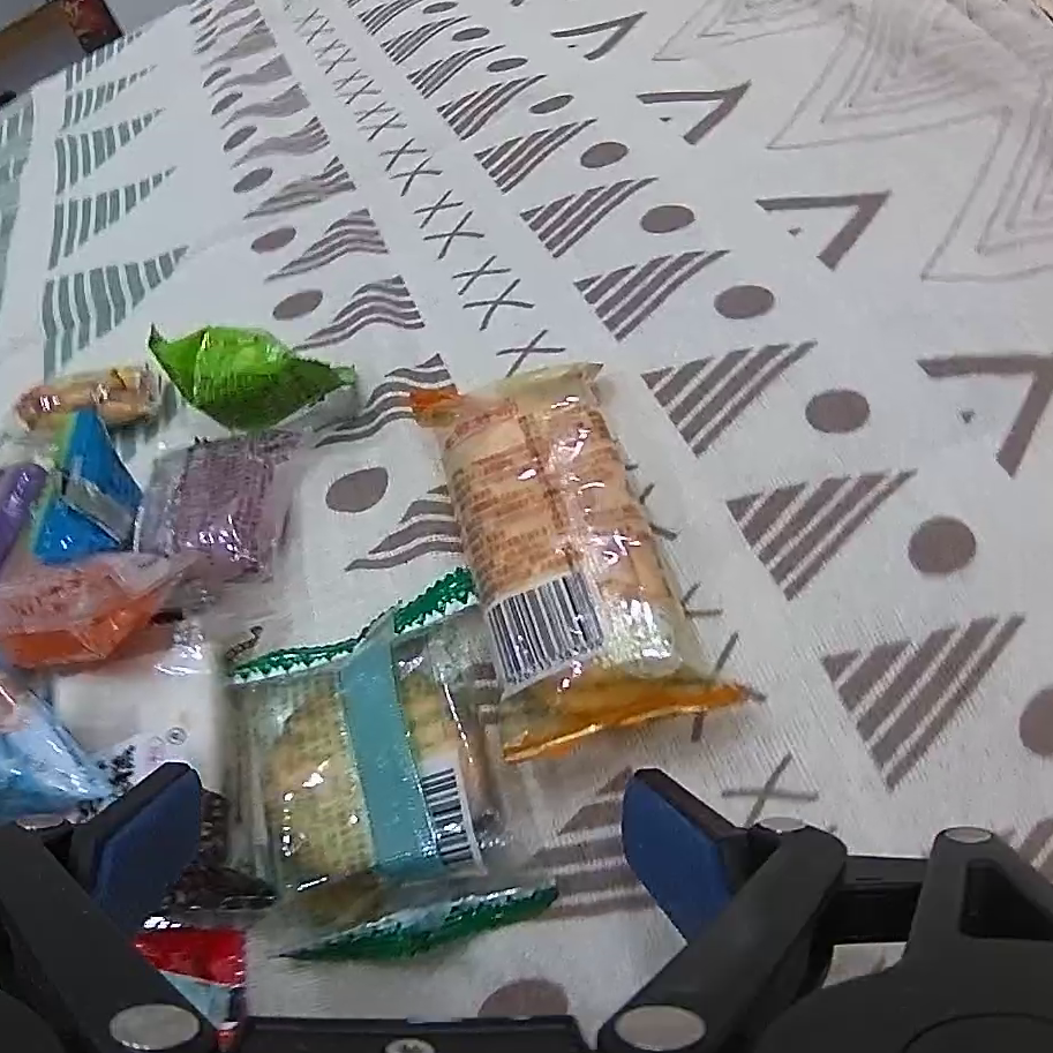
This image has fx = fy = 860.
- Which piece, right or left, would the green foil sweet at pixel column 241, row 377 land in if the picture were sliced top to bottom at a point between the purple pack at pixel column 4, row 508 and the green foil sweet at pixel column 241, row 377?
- Right.
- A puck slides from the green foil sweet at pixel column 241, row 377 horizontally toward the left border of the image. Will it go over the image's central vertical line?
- No.
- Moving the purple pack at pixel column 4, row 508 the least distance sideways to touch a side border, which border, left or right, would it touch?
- Left.
